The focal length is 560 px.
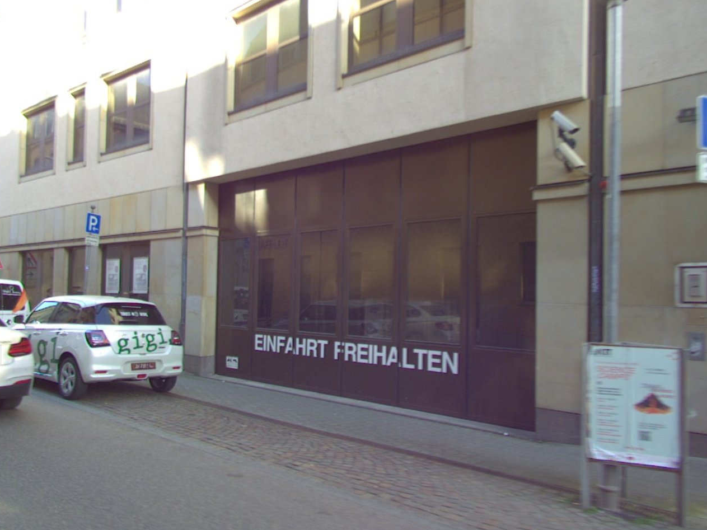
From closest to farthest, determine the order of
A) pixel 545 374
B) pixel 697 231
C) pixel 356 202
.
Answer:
pixel 697 231
pixel 545 374
pixel 356 202

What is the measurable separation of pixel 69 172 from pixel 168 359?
9.66 metres

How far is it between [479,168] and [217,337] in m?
6.71

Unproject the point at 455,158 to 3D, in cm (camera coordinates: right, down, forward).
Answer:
(151, -154, 848)

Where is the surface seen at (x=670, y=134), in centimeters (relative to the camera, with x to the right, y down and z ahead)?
(342, -137, 633)

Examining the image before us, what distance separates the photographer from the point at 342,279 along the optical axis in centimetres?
979

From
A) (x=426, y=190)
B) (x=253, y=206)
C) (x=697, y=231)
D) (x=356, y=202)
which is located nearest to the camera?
(x=697, y=231)

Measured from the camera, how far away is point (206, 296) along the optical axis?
463 inches

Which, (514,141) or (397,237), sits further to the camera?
(397,237)

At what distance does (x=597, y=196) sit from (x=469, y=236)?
73.8 inches

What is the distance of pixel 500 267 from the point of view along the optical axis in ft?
26.2

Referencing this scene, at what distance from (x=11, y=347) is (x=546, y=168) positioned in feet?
21.5

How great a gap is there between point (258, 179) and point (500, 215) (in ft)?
17.2

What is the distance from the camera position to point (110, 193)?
14.0 meters

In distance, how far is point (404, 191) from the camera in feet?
29.7

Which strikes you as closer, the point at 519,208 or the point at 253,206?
the point at 519,208

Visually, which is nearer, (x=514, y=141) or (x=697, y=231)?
(x=697, y=231)

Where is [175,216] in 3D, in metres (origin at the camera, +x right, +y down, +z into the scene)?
(-4.04, -1.07, 12.43)

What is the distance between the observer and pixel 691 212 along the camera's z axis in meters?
6.16

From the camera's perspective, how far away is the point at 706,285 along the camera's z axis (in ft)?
19.8

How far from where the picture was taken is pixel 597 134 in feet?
23.0

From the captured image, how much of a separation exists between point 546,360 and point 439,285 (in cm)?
200

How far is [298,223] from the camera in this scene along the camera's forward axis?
10.6 meters
